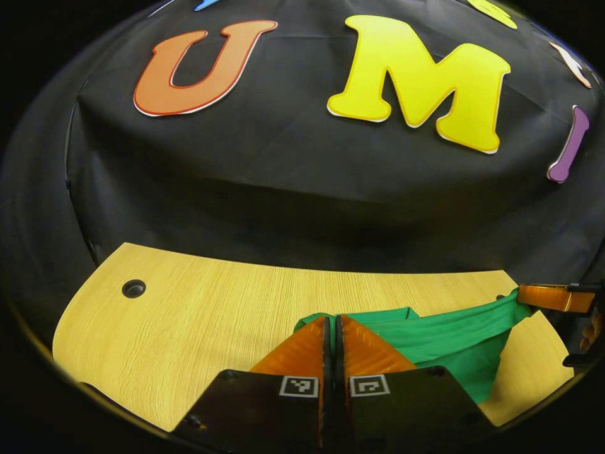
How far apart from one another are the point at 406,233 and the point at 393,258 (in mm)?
68

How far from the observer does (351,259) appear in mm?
364

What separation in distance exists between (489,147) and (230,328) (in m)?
0.548

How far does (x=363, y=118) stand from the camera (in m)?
0.238

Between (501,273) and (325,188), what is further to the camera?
(501,273)

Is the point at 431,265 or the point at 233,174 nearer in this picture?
the point at 233,174

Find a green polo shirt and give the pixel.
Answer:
[449,337]

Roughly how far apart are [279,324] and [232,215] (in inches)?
8.25

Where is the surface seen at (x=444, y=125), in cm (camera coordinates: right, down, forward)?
(21.4, -18.7, 22.2)

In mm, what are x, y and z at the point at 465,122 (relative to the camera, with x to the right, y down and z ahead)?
(257, -203, 208)

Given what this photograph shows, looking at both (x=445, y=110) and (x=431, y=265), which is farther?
(x=431, y=265)

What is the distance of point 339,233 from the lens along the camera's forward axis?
0.334m

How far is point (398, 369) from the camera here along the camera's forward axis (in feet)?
0.201

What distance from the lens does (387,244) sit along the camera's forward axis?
1.114 ft

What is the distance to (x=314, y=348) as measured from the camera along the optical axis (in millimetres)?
90

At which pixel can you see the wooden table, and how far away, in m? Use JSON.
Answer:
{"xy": [184, 328], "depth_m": 0.227}

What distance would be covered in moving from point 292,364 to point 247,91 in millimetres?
348

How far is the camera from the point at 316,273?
371 millimetres

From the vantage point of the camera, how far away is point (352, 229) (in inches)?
12.87
